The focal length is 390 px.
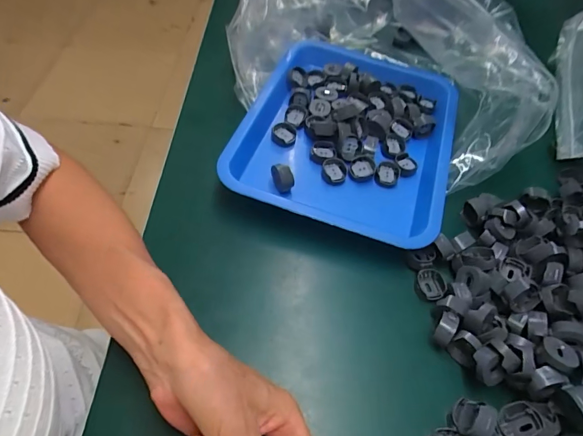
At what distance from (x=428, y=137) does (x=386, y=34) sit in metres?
0.214

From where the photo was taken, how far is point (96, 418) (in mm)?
279

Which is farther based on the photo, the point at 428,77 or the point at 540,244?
the point at 428,77

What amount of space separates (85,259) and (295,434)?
0.644 feet

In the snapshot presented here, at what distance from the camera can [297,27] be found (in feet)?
1.855

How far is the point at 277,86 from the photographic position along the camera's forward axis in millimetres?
483

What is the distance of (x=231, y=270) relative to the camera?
36.8 cm

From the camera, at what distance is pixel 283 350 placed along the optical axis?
329 millimetres

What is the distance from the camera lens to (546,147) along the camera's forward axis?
47.9cm

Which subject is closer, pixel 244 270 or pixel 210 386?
pixel 210 386

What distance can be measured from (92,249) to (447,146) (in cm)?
37.4

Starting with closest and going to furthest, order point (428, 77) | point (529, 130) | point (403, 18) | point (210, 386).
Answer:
1. point (210, 386)
2. point (529, 130)
3. point (428, 77)
4. point (403, 18)

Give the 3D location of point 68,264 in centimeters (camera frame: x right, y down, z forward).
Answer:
(-17.1, 3.6, 30.3)

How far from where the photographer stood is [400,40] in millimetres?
588

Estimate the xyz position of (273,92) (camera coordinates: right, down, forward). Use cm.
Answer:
(-2.2, -15.3, 47.8)

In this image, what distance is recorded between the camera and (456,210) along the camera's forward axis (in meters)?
0.423

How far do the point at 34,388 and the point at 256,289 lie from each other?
0.180m

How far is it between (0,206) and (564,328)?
444 millimetres

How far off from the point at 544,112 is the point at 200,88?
0.393 m

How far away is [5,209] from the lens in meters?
0.301

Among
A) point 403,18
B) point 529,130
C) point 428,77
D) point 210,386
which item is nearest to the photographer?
point 210,386

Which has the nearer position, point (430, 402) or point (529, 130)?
point (430, 402)

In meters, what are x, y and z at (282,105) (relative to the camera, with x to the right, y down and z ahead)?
(-0.010, -0.134, 0.466)
